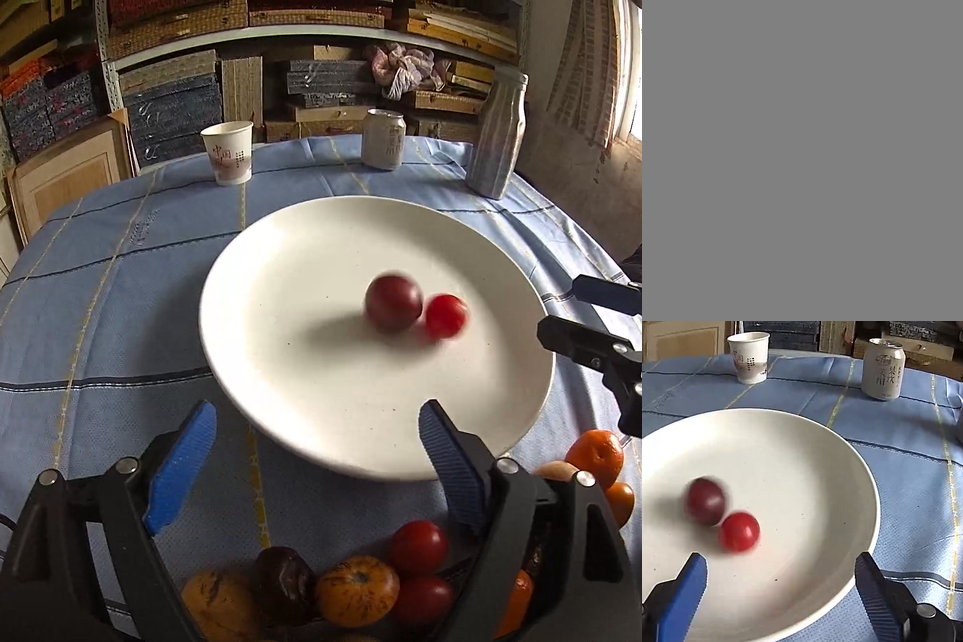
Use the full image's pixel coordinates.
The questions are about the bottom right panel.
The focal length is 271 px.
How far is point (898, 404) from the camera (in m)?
0.38
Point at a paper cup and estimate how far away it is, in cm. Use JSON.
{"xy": [749, 357], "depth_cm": 41.2}
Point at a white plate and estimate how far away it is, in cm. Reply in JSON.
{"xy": [815, 574], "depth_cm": 18.2}
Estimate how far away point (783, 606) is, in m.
0.17
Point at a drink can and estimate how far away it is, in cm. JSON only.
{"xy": [883, 368], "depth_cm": 34.9}
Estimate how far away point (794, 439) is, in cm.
28.3
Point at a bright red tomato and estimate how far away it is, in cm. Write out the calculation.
Pixel: (738, 531)
Edge pixels: (718, 535), (759, 529)
Size in the image = sqrt((759 - 718)^2 + (535 - 529)^2) = 41 px
True size ≈ 3.0 cm
Distance from the camera = focal length * true size / size in the image = 271 * 3.0 / 41 = 19.8 cm
